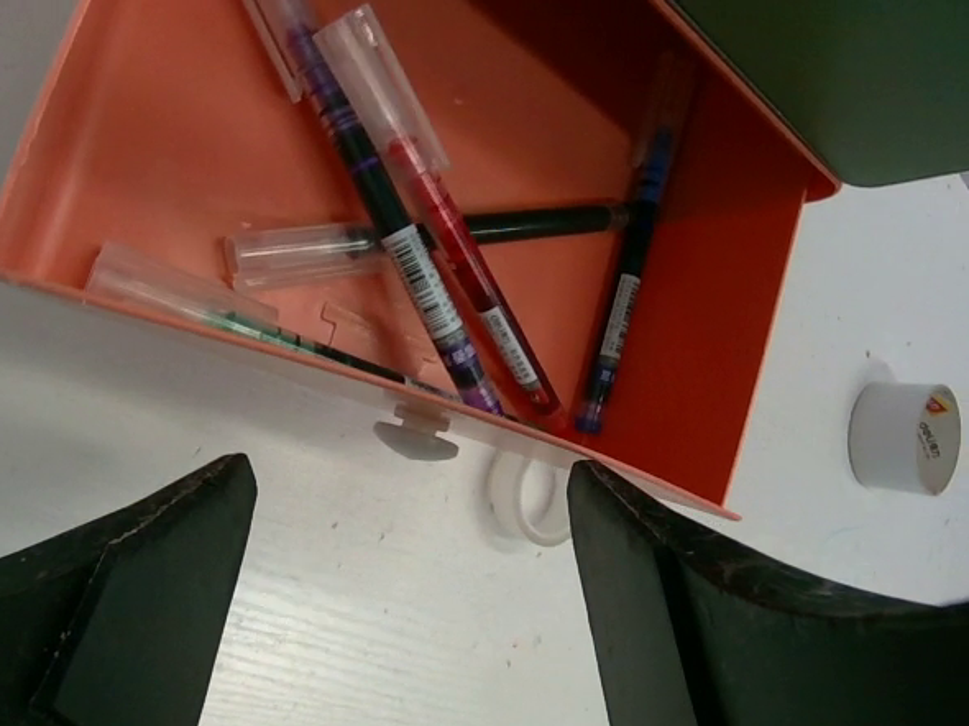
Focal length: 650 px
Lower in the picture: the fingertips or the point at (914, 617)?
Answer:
The point at (914, 617).
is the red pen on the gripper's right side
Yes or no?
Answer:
No.
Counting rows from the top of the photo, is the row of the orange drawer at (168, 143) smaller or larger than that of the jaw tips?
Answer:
Smaller.
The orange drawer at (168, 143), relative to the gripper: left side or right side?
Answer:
Left.
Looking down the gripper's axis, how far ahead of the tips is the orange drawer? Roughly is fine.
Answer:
Approx. 6 cm.
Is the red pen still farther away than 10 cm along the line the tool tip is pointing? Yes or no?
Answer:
No.
